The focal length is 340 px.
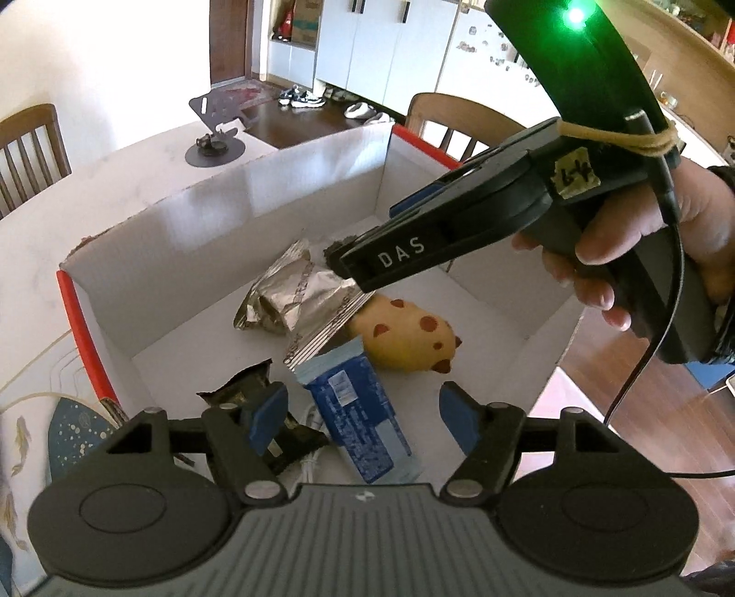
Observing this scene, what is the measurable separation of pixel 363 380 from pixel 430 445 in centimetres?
7.2

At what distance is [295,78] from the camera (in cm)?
228.0

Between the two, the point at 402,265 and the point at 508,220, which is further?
the point at 402,265

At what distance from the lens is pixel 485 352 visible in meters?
0.279

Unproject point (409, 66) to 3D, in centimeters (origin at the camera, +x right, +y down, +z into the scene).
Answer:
(26.6, -139.4, 164.2)

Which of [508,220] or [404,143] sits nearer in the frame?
[508,220]

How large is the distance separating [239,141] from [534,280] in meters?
0.411

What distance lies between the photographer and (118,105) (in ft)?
2.463

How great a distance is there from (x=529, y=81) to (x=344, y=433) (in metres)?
1.782

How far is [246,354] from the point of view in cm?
24.4

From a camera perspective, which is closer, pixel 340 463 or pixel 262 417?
pixel 262 417

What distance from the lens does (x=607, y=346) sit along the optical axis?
1.343 m

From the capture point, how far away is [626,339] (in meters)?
1.398

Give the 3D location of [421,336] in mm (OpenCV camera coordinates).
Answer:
(36, 19, 215)

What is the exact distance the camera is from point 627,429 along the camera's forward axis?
3.516 ft

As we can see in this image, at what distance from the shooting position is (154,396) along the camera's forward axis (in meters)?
0.210

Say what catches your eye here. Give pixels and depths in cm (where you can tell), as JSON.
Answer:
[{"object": "white cardboard box", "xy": [285, 192], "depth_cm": 24.6}, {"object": "dark wrapper", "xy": [243, 390]}, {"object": "yellow spotted toy", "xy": [408, 335], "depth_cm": 21.7}, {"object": "silver foil packet", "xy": [293, 298], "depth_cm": 22.1}, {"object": "blue snack packet", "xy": [353, 403], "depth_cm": 20.1}]

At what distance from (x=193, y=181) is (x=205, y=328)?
21.6 cm
